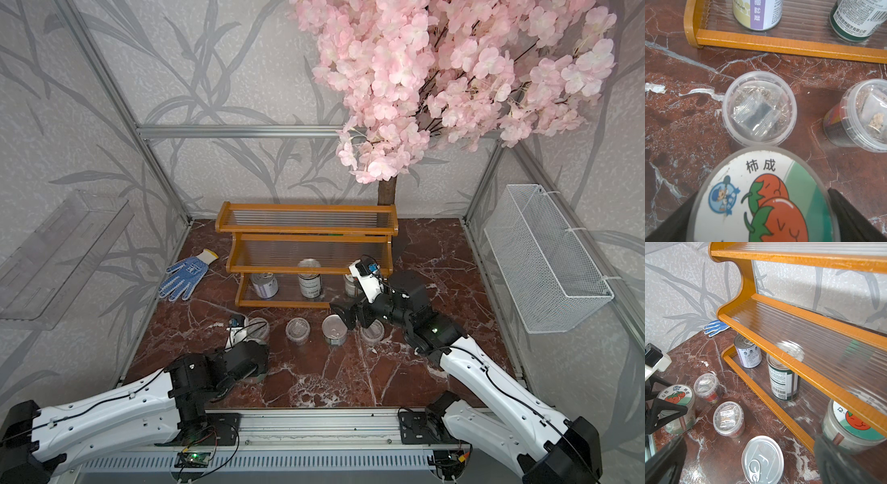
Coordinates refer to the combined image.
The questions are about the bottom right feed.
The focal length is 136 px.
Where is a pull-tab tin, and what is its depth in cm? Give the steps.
Pixel: (762, 458)
Edge pixels: (741, 459), (783, 459)
Size in the image = 783 − 741 = 42 px
Physical size ≈ 7.5 cm
Distance = focal length × physical size / size in the image = 136 × 7.5 / 42 = 24.3 cm
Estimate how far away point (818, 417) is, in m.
0.322
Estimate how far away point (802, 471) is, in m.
0.269
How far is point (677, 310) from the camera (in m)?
0.645
